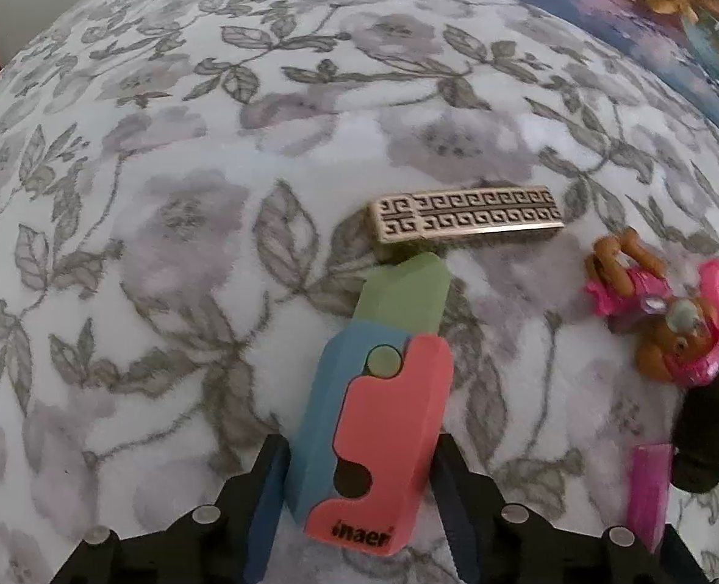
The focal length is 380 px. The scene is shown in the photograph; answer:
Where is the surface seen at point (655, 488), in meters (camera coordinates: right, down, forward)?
(0.119, 0.072, 0.098)

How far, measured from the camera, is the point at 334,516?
3.68 inches

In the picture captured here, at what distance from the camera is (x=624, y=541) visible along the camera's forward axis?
0.054 meters

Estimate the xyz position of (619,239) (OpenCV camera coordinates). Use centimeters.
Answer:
(10.9, -2.6, 12.9)

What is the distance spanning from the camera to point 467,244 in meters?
0.141

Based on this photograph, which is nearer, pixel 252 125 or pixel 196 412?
pixel 196 412

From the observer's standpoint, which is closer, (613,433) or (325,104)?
(613,433)

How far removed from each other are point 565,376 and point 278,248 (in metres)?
0.124

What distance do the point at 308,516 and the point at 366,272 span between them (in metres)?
0.088

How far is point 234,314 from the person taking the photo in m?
0.134

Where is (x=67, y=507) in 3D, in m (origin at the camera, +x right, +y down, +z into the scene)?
(-0.124, 0.084, 0.102)

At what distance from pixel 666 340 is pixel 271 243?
169mm

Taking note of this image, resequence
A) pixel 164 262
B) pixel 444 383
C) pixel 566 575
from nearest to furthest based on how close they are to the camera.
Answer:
pixel 566 575, pixel 444 383, pixel 164 262

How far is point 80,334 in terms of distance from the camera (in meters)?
0.129

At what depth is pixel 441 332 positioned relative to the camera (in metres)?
0.135

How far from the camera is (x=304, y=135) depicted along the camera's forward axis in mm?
166

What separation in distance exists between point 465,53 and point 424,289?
0.178 m

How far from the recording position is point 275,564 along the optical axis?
0.102 meters

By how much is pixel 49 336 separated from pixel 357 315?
0.143m

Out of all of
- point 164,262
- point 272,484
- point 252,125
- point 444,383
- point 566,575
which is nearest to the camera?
point 566,575

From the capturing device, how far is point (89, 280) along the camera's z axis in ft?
0.454

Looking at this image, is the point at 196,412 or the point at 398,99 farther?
the point at 398,99

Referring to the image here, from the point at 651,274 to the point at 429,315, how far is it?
0.102 m
